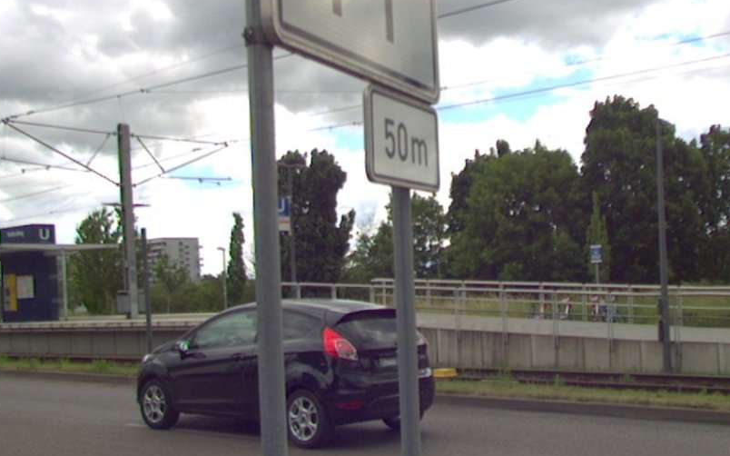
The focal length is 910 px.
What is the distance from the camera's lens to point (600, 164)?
143 feet

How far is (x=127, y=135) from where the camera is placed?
30828 mm

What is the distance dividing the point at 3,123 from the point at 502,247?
23178 mm

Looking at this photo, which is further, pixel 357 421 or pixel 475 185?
pixel 475 185

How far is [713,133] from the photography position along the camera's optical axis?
4715cm

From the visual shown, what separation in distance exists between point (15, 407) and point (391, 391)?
301 inches

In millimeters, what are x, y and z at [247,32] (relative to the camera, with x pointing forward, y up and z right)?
(2651, 544, -336)

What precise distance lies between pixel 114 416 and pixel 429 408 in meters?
5.47

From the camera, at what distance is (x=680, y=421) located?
9.98 metres

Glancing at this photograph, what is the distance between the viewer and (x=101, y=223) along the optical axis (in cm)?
5255

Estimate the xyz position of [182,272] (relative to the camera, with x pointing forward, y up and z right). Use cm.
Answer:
(5048, -242, -1013)

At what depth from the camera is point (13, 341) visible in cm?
3136

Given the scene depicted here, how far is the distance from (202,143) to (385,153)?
3079cm

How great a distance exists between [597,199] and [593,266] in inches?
108

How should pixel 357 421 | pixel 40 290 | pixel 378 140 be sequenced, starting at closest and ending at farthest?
pixel 378 140
pixel 357 421
pixel 40 290

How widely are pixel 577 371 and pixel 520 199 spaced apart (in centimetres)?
2571

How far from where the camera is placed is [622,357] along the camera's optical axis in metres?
17.6

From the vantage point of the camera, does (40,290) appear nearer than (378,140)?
No

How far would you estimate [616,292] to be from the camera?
58.0 feet

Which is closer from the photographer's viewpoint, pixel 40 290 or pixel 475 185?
pixel 40 290

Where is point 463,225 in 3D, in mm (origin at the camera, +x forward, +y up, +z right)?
(44565, 95, 4900)

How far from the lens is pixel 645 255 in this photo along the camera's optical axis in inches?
1852

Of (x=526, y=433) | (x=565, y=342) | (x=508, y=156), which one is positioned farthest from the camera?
(x=508, y=156)
